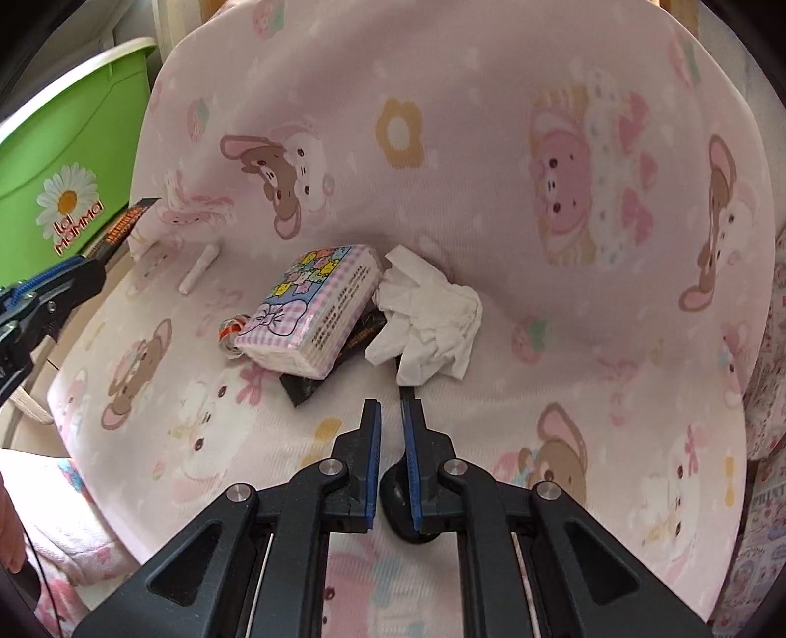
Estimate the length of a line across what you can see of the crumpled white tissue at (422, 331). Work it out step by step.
Real span ≈ 6.2 cm
Edges: (409, 386), (438, 269)
Apparent span = √((438 - 409)² + (386 - 269)²) = 121 px
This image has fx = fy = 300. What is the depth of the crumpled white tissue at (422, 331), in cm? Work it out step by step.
Depth = focal length · real span / apparent span = 300 · 6.2 / 121 = 15.4 cm
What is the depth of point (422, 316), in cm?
14.4
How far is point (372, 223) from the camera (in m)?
0.164
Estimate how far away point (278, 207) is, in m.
0.183
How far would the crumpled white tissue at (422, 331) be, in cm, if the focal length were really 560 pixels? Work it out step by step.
Depth = focal length · real span / apparent span = 560 · 6.2 / 121 = 28.7 cm
